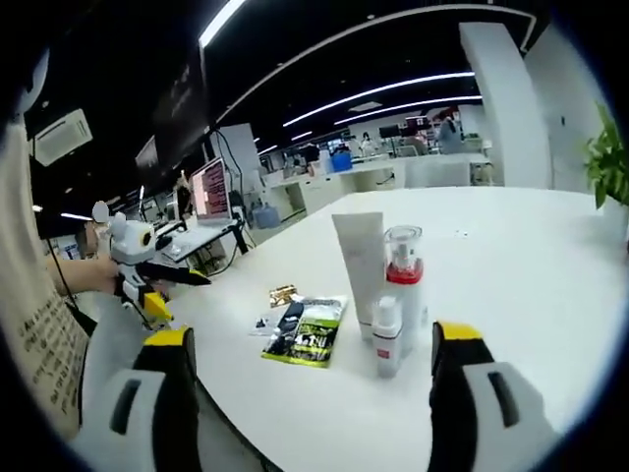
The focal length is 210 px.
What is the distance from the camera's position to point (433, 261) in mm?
394

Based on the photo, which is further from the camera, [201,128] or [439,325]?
[201,128]

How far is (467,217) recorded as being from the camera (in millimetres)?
521

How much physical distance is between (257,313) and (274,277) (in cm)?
13.7

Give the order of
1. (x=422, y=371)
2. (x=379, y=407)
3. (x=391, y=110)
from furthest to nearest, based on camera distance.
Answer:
(x=391, y=110), (x=422, y=371), (x=379, y=407)

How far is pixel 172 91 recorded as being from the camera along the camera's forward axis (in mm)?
508

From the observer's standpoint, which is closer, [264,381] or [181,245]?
[264,381]

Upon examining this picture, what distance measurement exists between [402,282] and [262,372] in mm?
237

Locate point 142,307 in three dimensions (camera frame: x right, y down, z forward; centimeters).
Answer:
(-22.7, 9.6, 19.5)

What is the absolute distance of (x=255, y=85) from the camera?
2.802m

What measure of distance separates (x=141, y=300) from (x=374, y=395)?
0.319m

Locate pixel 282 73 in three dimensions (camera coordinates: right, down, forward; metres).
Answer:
(-0.505, -2.731, 2.659)

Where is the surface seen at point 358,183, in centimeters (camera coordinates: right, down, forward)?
(73.1, -84.0, 319.3)

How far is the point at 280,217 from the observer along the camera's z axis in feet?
13.139

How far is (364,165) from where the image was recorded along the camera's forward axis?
295.6 centimetres

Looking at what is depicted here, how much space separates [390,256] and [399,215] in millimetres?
555

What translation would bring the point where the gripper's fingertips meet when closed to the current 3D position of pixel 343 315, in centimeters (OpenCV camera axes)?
(4.2, 8.2, 21.0)

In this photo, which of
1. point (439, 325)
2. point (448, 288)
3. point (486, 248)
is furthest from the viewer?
point (486, 248)

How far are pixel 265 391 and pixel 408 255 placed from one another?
0.253 metres

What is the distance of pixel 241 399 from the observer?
0.682ft

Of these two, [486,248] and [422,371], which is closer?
[422,371]

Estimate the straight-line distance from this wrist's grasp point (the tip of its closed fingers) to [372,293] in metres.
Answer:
0.126

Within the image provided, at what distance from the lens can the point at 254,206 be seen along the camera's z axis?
12.997 ft

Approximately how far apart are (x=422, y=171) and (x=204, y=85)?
1.172 meters

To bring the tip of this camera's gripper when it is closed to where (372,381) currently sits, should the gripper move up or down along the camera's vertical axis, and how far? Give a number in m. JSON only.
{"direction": "down", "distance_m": 0.126}

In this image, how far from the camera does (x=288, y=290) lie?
45.4cm

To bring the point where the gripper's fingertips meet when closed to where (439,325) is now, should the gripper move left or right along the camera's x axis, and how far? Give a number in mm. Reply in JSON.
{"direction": "right", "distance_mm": 53}
